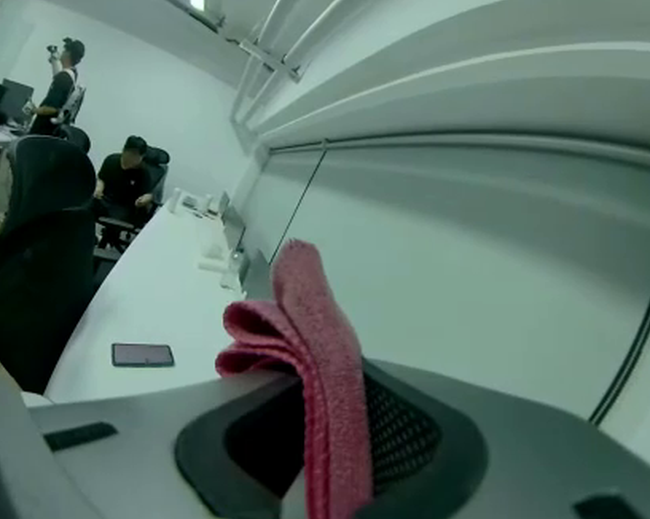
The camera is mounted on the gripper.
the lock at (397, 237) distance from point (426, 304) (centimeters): no lock in this image
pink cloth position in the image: (316, 370)
